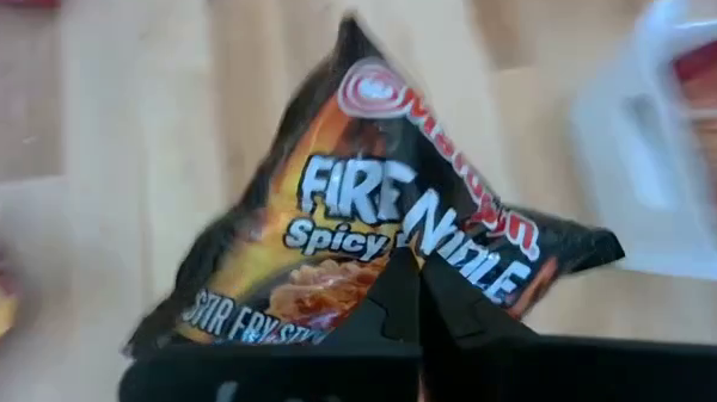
**For this image, determine the depth of the surface at x=471, y=111. (in inches)**
10.0

**please estimate depth for the surface at x=293, y=82
(in inches)**
9.9

**What distance is the dark red-black Fire Spicy packet at x=379, y=252 from the camera at? (in inches)**
4.2

**Estimate how far from the lens the surface at x=541, y=18 is. (in inches)**
10.7

**Between the surface at x=277, y=96 and the surface at x=655, y=160, which is at greater depth?**
surface at x=277, y=96

**If I drew a straight line from the dark red-black Fire Spicy packet at x=379, y=252 to the surface at x=541, y=18, how long would it be? (in inches)**
10.0

**Which is the far one, the surface at x=210, y=255 or the surface at x=23, y=161?**
surface at x=23, y=161

